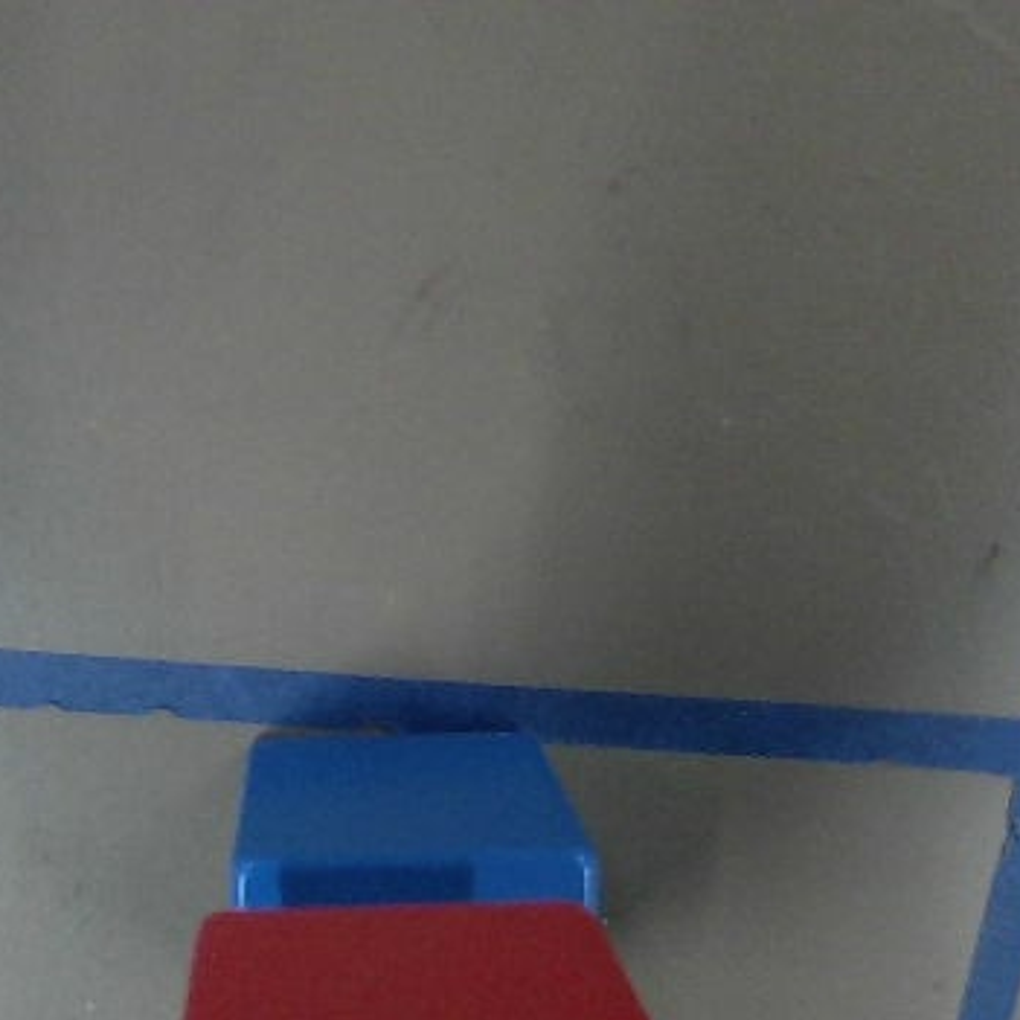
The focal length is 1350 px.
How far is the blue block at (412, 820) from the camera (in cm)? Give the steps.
Actual span ~ 4.7 cm
Edges: (242, 820), (576, 820)
Span in the image = 576 - 242 = 334 px
Distance = focal length * actual span / span in the image = 1350 * 4.7 / 334 = 19.0 cm
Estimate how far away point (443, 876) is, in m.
0.180
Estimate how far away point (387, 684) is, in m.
0.224
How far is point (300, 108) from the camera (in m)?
0.198
